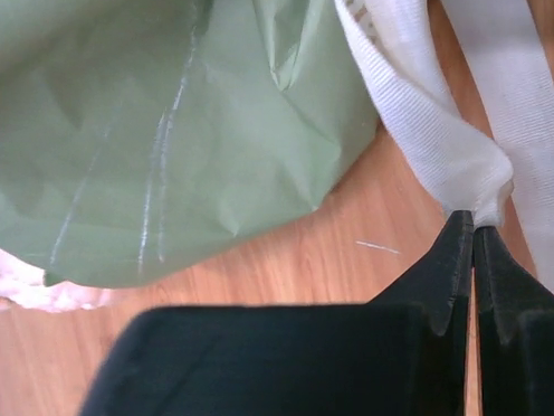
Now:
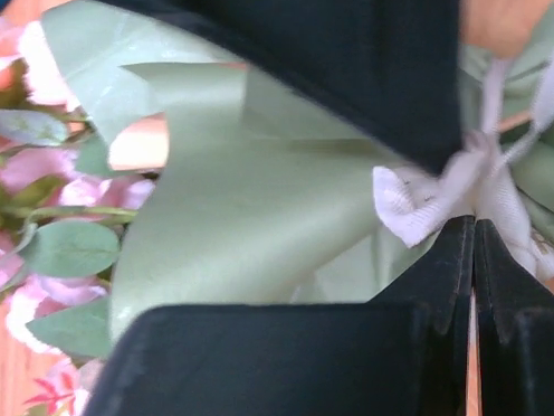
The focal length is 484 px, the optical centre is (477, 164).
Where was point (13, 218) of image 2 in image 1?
out of view
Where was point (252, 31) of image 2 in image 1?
moved
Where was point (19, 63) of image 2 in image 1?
out of view
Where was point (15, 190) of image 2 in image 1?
out of view
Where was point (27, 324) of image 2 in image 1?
out of view
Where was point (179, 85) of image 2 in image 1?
out of view
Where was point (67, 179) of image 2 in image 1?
out of view
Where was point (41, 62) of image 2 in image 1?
out of view
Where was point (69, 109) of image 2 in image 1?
out of view
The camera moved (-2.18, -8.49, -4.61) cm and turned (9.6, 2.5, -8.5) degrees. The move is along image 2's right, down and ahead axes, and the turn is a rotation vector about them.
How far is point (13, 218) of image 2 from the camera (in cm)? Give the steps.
Match in image 1: out of view, so can't triangulate
Estimated depth ≈ 24.9 cm
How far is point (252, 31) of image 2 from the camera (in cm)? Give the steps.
Match in image 1: it moved, so can't triangulate
Estimated depth ≈ 9.1 cm
